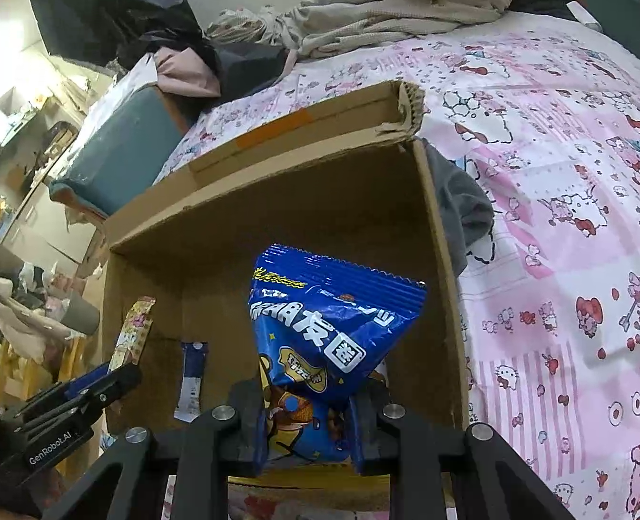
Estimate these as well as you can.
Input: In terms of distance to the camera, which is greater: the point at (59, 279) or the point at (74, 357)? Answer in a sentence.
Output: The point at (59, 279) sits farther back.
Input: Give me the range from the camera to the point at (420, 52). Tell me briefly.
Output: About 49.7 centimeters.
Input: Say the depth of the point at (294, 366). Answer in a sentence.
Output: It's about 8.7 centimeters away.
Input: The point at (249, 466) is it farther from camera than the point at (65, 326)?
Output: no
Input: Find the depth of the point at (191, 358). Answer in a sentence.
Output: I'd say 26.7 centimeters.
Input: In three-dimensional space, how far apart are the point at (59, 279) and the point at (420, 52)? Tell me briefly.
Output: 250.9 centimeters or so.
